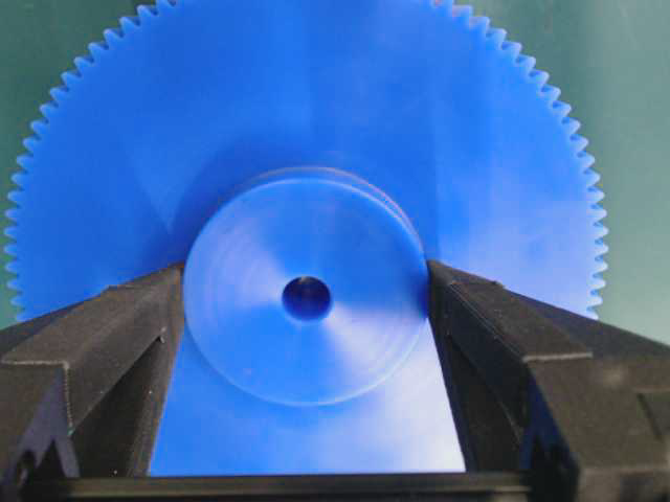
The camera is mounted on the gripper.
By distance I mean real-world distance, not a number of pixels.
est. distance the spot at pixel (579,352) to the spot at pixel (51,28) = 0.22 metres
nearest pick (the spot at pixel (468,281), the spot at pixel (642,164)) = the spot at pixel (468,281)
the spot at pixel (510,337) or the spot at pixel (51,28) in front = the spot at pixel (510,337)
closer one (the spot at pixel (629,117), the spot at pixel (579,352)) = the spot at pixel (579,352)
